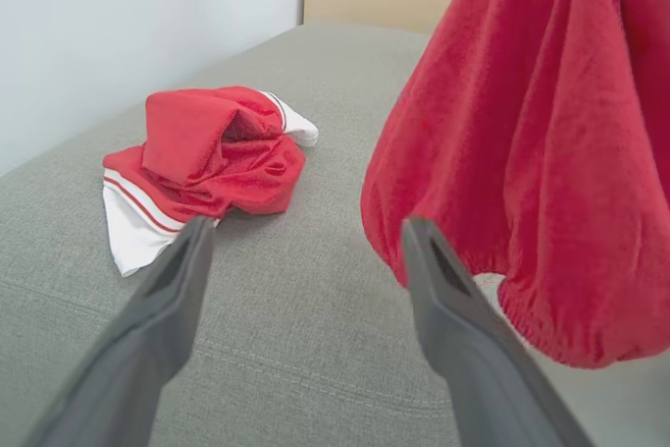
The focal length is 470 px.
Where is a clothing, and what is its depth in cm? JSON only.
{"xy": [218, 159], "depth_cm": 38.2}
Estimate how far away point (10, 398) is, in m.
0.397
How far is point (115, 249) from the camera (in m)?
0.377
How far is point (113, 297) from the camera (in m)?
0.363
